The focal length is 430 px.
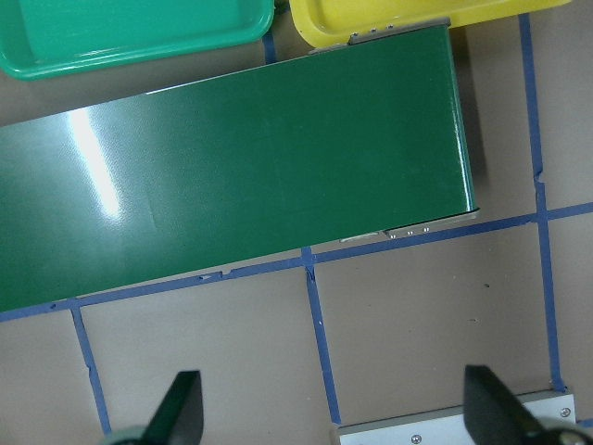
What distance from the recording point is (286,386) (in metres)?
0.458

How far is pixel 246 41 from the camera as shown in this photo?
377 mm

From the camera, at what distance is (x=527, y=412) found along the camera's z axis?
11.4cm

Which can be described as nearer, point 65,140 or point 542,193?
point 65,140

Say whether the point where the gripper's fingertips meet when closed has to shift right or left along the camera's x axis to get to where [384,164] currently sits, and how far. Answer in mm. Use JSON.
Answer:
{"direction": "right", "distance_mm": 58}

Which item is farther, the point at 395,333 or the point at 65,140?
the point at 395,333

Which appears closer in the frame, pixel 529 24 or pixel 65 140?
pixel 65 140

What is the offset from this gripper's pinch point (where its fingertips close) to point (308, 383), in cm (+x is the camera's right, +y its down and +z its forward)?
(-0.2, 11.3, 29.7)

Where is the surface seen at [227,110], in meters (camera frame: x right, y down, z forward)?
(-0.056, -0.089, 0.343)

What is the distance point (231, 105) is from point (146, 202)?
0.345 feet

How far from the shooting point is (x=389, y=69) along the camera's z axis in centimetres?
33.7

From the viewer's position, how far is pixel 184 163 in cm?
34.9

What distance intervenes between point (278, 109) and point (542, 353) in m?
0.372

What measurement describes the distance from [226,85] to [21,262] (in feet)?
0.743

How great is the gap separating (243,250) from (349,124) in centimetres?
13.4

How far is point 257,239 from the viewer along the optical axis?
1.171ft

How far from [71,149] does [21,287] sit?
0.414ft

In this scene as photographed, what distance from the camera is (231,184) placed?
0.351 metres

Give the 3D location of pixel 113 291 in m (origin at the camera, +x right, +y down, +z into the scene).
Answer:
(-0.188, 0.070, 0.439)

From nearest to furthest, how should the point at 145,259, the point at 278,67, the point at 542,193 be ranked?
the point at 278,67
the point at 145,259
the point at 542,193

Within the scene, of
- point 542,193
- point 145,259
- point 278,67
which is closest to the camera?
point 278,67

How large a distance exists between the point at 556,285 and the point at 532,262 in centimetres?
3.6

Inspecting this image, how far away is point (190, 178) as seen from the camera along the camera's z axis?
1.150 ft

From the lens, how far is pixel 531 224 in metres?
0.429

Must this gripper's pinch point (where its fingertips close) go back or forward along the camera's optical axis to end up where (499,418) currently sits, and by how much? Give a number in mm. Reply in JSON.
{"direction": "back", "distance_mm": 42}

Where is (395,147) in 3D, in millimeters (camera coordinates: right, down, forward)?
(77, -60, 345)

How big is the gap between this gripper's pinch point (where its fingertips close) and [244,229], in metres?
0.210
